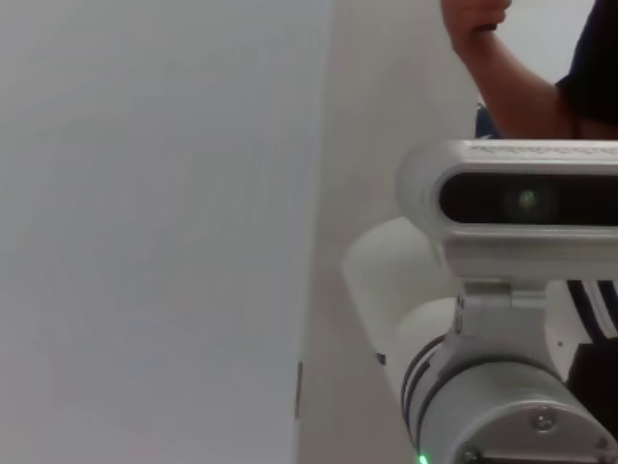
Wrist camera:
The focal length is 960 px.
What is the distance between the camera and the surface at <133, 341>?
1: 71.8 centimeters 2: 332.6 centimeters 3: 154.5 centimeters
1
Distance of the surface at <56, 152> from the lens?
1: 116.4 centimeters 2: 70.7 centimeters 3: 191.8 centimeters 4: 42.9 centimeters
2
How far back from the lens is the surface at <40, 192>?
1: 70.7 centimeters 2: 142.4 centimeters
1
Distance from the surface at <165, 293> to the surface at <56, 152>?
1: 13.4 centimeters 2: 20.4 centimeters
1
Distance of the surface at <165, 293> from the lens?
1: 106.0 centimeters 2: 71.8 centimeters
2
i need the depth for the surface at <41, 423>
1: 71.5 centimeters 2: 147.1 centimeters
1
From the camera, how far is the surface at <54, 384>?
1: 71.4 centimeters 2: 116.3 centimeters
1
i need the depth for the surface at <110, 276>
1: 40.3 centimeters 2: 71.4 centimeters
2
